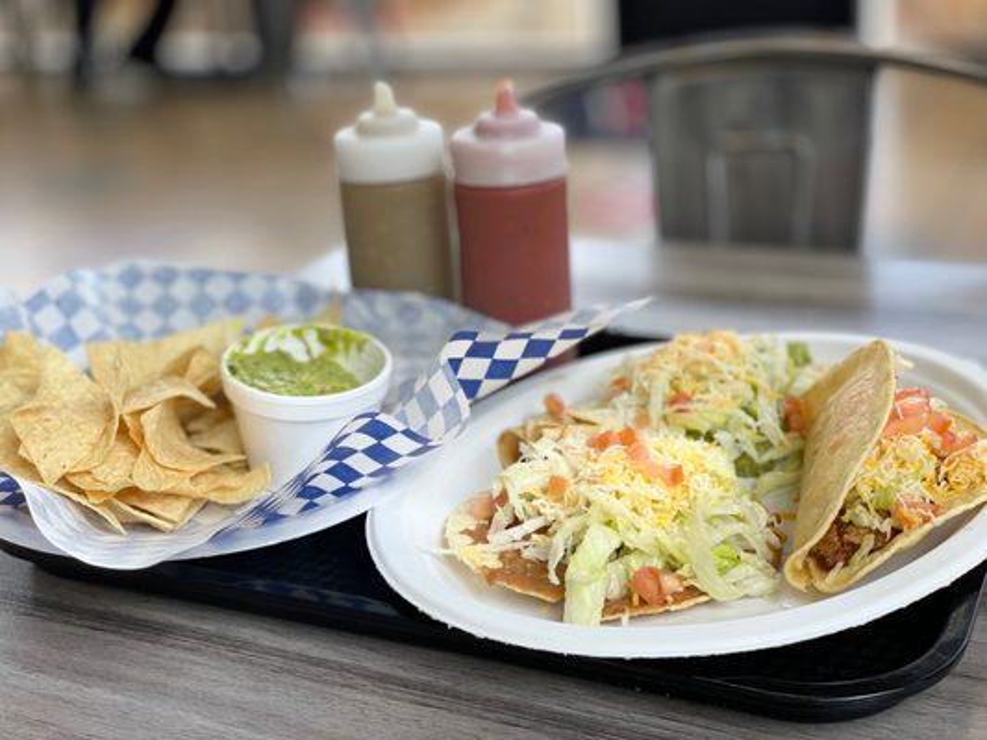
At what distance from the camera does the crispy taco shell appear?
From the viewpoint of this photo, the crispy taco shell is 92.6 cm away.
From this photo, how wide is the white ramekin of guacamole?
A gripper closing on the white ramekin of guacamole needs an opening of about 8.3 cm.
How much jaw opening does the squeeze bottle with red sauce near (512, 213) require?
For the squeeze bottle with red sauce near (512, 213), the width is 6.1 cm.
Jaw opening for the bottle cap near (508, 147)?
In reality, the bottle cap near (508, 147) is 6.1 cm wide.
